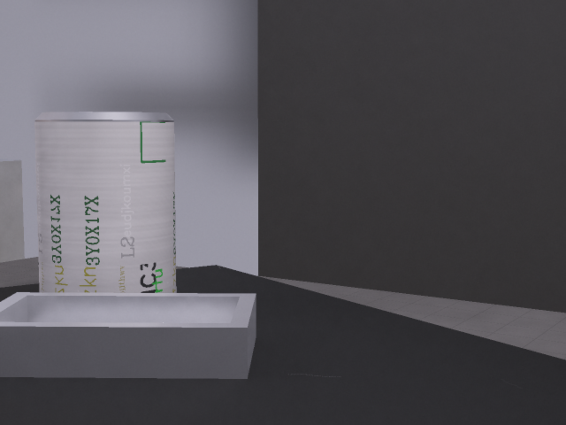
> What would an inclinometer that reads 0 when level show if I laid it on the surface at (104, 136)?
90°
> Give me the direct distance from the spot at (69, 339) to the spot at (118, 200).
10.1 centimetres
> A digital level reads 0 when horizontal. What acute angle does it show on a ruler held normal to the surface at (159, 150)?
0°
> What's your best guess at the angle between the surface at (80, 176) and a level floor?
90°
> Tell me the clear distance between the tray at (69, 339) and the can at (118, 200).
1.5 centimetres
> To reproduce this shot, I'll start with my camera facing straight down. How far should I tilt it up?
84°
